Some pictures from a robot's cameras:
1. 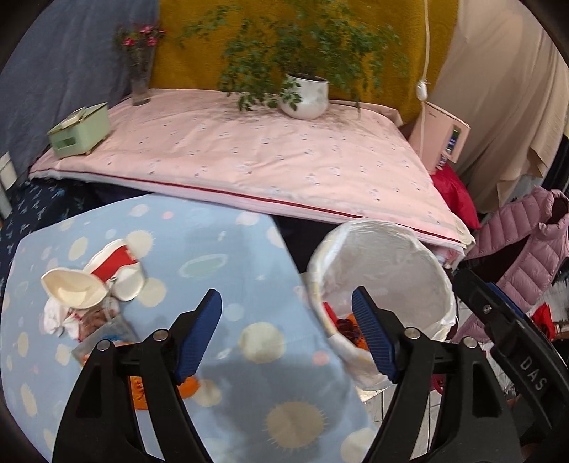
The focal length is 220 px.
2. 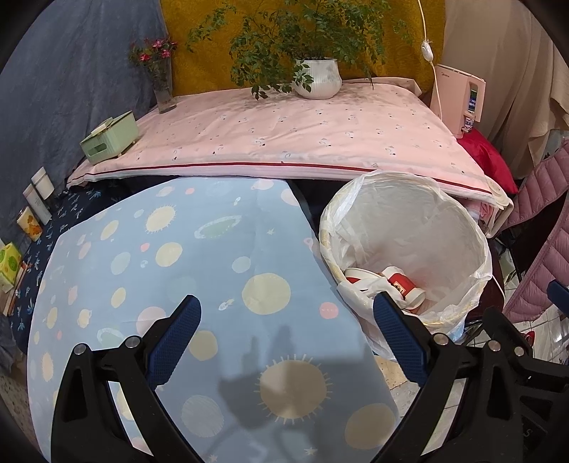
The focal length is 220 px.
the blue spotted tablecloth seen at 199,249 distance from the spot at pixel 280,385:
0.202 m.
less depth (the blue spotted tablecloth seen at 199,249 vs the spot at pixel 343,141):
The blue spotted tablecloth seen at 199,249.
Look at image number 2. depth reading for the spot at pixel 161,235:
0.311 m.
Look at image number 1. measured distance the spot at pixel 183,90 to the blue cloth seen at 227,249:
0.969 m.
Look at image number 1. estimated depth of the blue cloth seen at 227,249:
0.313 m.
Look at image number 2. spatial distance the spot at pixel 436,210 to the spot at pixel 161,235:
0.455 m.
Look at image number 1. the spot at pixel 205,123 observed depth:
0.535 m.
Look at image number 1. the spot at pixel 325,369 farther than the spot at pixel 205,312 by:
0.123 m.
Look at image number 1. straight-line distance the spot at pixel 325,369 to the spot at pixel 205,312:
0.191 m.
